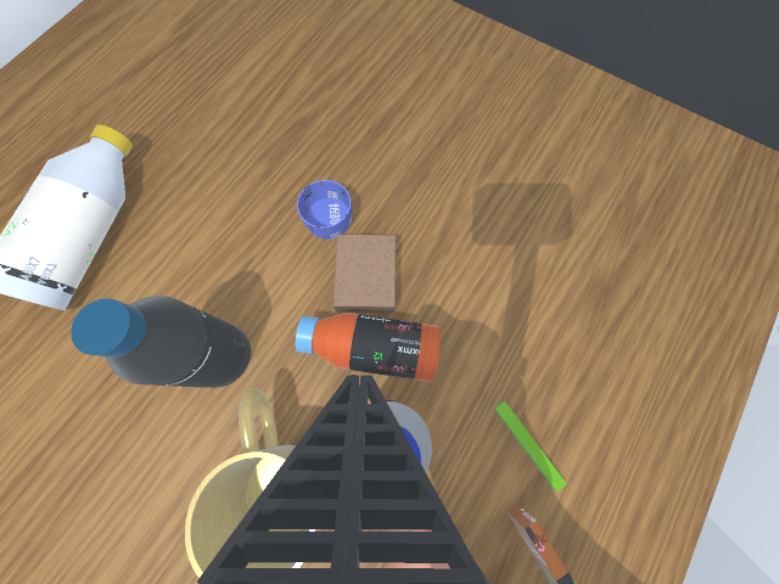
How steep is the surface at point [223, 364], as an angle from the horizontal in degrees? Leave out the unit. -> 90
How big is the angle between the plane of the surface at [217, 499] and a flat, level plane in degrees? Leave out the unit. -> 86
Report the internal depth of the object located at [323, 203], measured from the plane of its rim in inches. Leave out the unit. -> 1
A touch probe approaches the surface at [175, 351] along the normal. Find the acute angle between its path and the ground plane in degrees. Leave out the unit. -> 29
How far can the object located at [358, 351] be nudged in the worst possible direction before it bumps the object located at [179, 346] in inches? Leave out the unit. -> 2
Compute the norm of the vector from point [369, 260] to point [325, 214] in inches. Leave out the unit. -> 3
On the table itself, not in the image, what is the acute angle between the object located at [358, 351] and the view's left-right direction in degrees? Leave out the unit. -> 9
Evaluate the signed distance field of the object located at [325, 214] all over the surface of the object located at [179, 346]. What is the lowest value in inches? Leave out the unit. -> 4
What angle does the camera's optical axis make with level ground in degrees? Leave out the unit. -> 74
